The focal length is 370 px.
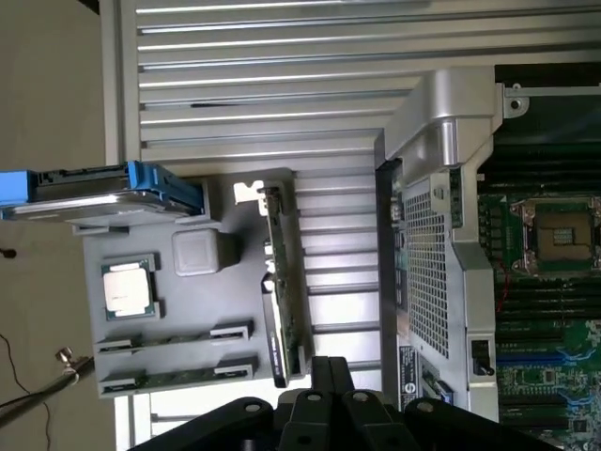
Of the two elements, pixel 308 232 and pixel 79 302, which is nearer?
pixel 308 232

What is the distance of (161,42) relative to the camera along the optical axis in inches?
15.37

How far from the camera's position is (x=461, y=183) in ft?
0.74

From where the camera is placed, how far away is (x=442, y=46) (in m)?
0.39

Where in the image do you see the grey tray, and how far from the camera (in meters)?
(188,301), 0.370 meters

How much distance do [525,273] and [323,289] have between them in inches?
7.78

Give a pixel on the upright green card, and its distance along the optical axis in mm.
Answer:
(283, 273), 316 mm

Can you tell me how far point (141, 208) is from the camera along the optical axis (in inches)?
10.16

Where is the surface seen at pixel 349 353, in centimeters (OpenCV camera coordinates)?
(5.1, 12.5, 37.3)

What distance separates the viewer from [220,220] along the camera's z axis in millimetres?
372

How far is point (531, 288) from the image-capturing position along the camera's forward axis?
1.169 feet

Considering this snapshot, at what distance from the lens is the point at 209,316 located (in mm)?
369

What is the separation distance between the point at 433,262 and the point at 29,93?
59.67 inches

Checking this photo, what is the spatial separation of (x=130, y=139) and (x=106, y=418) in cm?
119.6

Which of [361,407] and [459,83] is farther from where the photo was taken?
[459,83]

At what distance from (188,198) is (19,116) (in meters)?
1.34

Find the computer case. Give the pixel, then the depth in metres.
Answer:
(441, 142), 0.222 metres

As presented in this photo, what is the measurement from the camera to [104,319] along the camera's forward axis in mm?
366

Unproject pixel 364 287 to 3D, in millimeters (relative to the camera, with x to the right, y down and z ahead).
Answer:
(66, 58, 375)

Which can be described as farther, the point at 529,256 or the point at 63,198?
the point at 529,256
